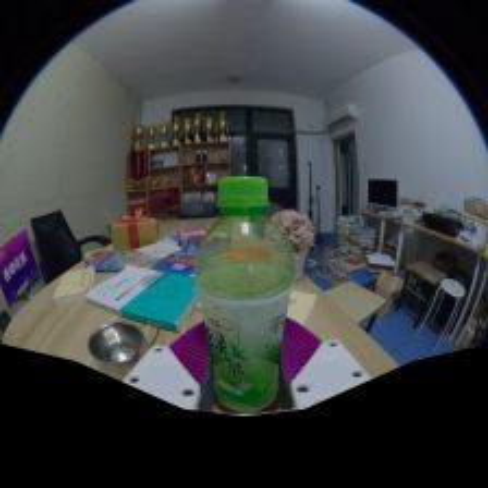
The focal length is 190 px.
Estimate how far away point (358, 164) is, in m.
2.517
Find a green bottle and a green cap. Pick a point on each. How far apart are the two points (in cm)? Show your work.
Green bottle: pixel (245, 271), depth ≈ 8.7 cm
Green cap: pixel (234, 192), depth ≈ 9.6 cm
Difference in the image plane ≈ 3.9 cm
Depth difference = 9.6 - 8.7 = 0.9 cm
Straight-line distance = √(difference in the image plane² + depth difference²) = √(3.9² + 0.9²) = 4.0 cm
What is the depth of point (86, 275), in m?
0.401
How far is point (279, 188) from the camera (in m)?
3.454
